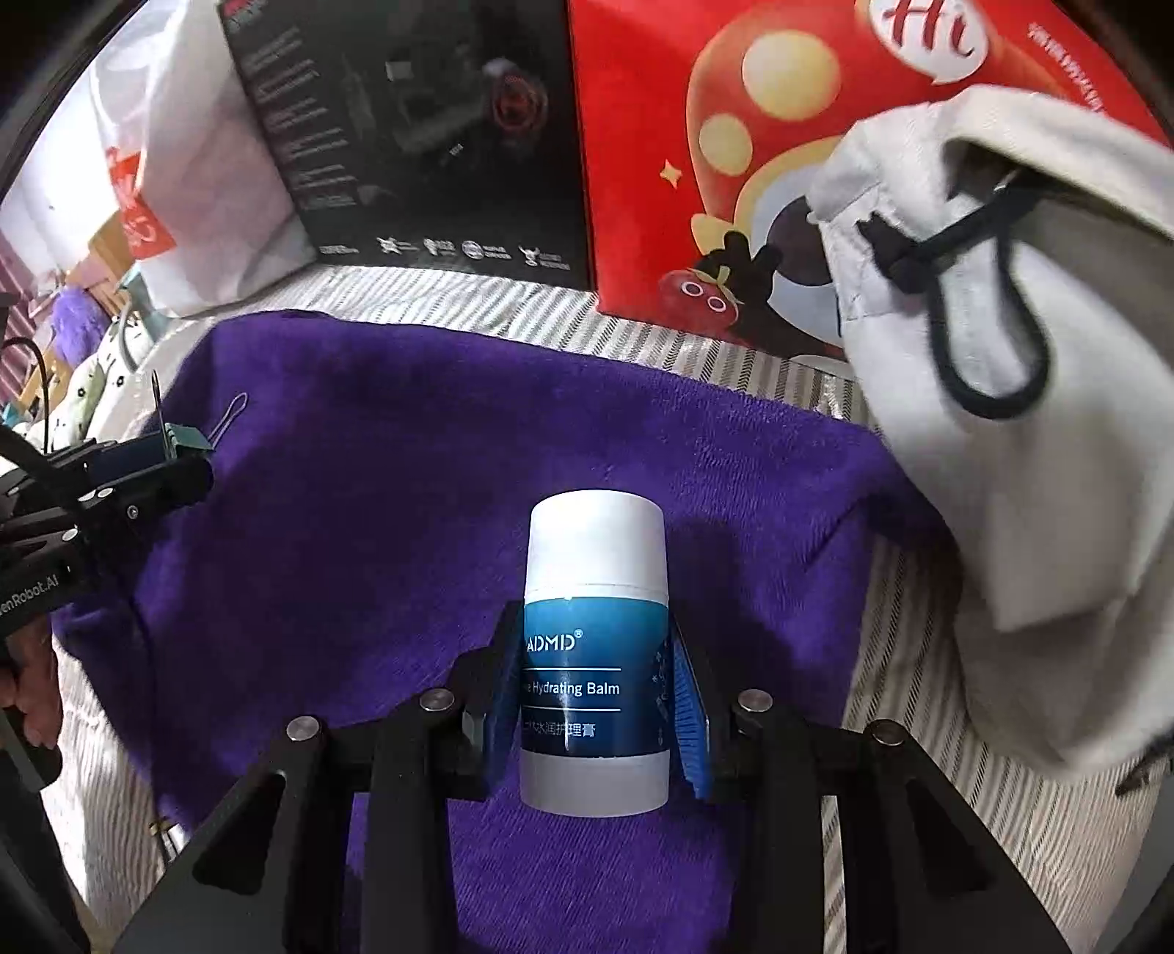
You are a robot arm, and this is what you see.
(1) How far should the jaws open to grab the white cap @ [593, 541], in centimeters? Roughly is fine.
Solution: 3 cm.
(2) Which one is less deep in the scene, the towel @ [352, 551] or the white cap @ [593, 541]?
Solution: The white cap.
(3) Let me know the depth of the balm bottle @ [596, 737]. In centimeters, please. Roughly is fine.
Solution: 8 cm.
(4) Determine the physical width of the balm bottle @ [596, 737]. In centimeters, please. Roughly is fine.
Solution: 3 cm.
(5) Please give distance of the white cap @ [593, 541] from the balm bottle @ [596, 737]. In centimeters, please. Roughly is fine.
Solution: 4 cm.
